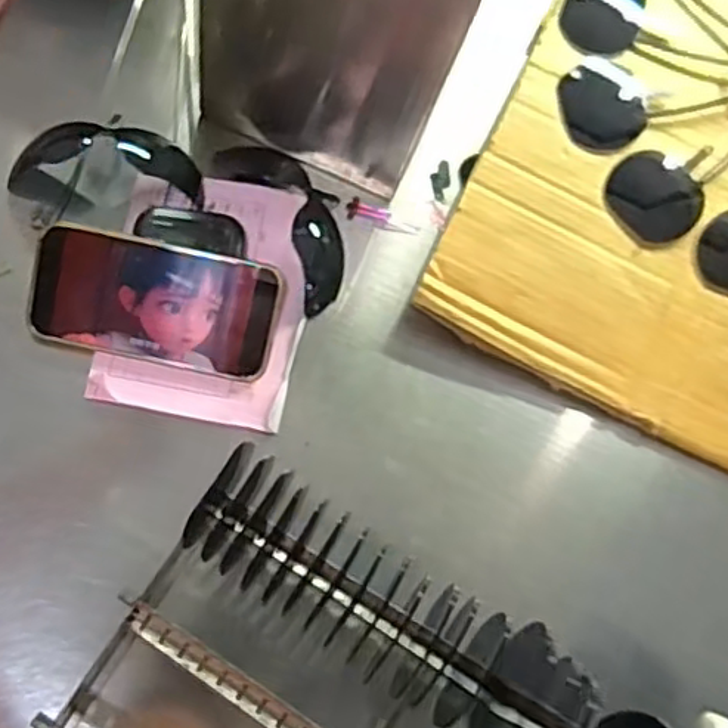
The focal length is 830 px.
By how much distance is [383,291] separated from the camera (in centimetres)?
59.9

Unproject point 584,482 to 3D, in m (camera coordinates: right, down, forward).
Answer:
(0.133, 0.077, 0.568)

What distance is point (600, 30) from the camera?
0.759 meters

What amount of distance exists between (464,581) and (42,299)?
1.053ft

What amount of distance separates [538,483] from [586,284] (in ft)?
0.437

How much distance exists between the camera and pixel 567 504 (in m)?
0.563

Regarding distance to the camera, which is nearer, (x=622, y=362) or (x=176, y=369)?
(x=176, y=369)

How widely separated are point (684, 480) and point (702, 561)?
5.1 cm

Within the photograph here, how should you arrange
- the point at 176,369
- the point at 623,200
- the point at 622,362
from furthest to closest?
the point at 623,200, the point at 622,362, the point at 176,369

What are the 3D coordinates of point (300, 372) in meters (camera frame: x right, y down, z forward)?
(-0.045, 0.007, 0.549)

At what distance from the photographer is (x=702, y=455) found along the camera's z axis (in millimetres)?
585

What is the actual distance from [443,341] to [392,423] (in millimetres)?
73

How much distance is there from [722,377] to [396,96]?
279 millimetres

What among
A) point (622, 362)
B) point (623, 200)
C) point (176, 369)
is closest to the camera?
point (176, 369)

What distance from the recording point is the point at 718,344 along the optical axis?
599 mm

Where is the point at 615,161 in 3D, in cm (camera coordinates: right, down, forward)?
(15.9, -13.3, 61.4)

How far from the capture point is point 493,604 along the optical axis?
1.736 feet

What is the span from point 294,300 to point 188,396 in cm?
9.4

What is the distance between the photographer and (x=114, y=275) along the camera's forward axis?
516 millimetres

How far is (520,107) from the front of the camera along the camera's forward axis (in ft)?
2.013

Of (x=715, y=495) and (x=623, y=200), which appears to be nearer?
(x=715, y=495)

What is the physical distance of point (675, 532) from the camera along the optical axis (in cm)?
57.5

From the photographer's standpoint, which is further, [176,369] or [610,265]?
[610,265]
